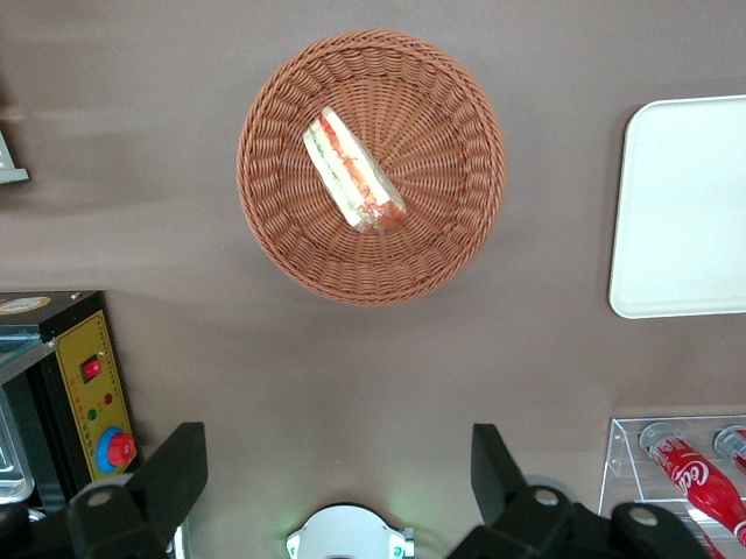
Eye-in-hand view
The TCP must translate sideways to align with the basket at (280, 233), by 0.098 m left.
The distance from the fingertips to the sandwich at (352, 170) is 0.327 m.
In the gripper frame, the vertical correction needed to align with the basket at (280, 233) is 0.051 m up.
